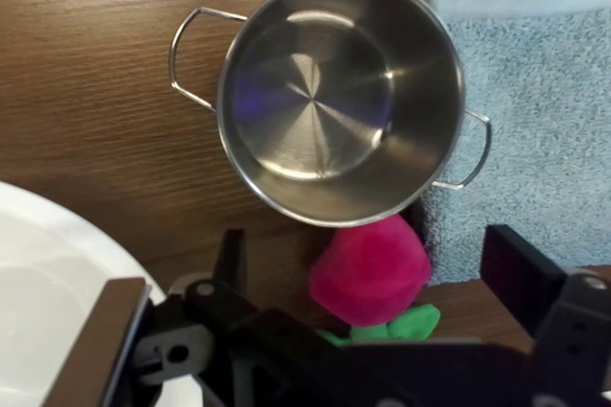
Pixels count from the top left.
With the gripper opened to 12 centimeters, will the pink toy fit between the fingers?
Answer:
Yes
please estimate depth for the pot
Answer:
22.8 centimeters
